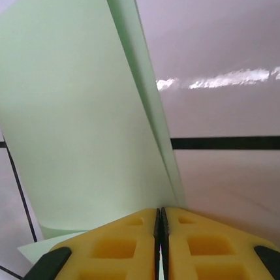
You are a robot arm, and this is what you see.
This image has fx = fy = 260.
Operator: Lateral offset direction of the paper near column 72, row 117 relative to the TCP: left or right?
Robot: In the photo, the paper near column 72, row 117 is found to the left of the gripper.
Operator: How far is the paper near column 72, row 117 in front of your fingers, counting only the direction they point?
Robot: Ignoring sideways offset, the paper near column 72, row 117 is ahead of the fingertips along the tool axis by 3.0cm.
